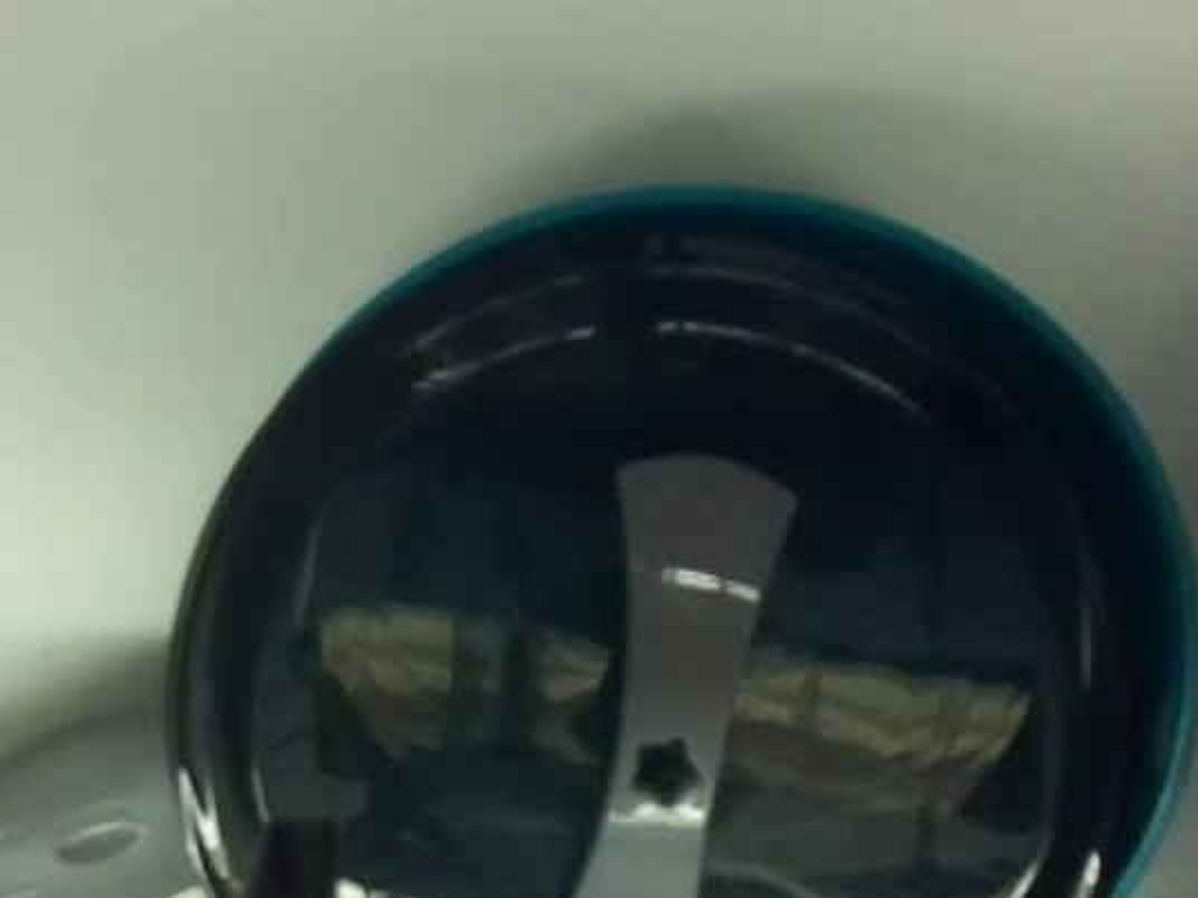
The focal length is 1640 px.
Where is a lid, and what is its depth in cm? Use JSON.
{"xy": [682, 707], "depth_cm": 17.9}
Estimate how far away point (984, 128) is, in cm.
19.0
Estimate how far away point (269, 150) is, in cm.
20.2
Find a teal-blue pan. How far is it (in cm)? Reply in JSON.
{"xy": [1181, 595], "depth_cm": 17.8}
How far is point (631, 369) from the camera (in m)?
0.18
